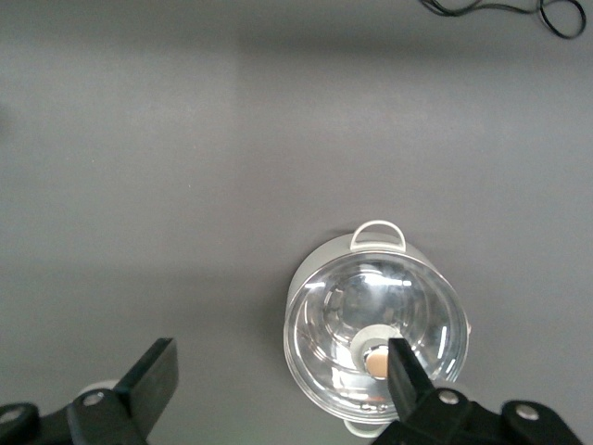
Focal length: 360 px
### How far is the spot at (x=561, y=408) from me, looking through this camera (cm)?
61 centimeters

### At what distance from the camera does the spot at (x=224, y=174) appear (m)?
0.57 meters

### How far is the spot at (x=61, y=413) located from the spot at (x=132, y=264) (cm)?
54 centimeters

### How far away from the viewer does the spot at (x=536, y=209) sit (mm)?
563 millimeters

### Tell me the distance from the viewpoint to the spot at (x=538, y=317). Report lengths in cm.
59 centimeters

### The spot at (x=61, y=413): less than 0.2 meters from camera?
yes

